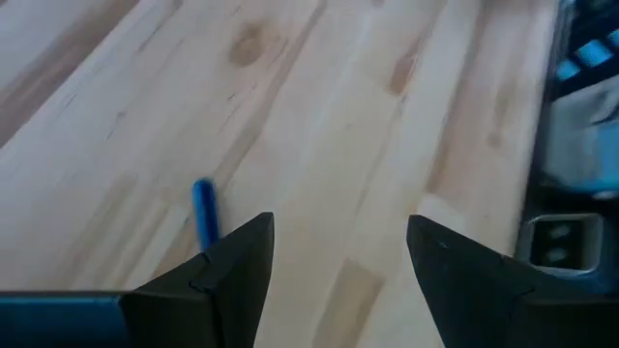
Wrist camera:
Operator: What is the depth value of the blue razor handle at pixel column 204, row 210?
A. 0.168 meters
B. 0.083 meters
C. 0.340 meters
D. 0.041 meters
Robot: A
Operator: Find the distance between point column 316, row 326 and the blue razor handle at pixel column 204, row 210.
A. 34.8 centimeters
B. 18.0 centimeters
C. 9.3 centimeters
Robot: C
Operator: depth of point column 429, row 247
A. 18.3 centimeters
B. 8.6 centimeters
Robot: B
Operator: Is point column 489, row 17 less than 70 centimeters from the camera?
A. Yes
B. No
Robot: A
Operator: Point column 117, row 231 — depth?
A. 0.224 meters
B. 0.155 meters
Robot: B
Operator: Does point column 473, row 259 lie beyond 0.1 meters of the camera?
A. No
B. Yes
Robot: A
